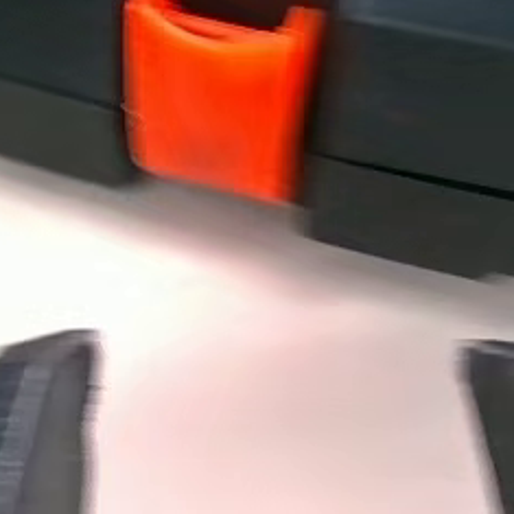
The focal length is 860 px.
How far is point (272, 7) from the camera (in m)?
0.136
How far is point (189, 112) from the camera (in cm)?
14.2
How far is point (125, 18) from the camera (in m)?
0.139
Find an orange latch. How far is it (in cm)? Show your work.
Location: (217, 90)
Edges: (125, 74), (305, 103)
Apparent size = sqrt((305 - 125)**2 + (103 - 74)**2) = 182 px
Actual size ~ 3.1 cm
Distance from the camera = focal length * actual size / apparent size = 860 * 3.1 / 182 = 14.6 cm
